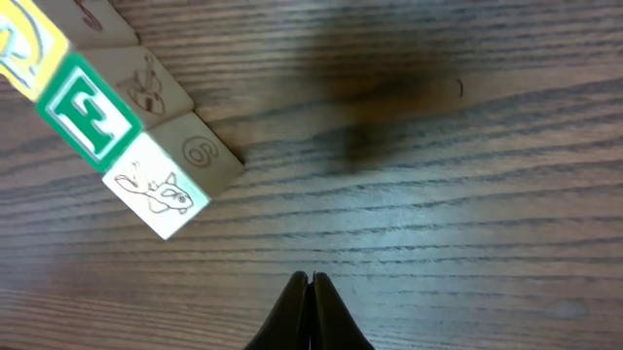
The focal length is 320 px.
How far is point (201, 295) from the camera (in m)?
0.162
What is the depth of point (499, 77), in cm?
9.4
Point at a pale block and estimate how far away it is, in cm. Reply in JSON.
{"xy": [176, 168], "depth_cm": 9.4}
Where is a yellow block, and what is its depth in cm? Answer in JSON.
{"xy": [33, 42], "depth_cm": 8.8}
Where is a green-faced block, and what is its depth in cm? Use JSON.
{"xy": [83, 108], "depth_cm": 9.3}
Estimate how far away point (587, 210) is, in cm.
10.3
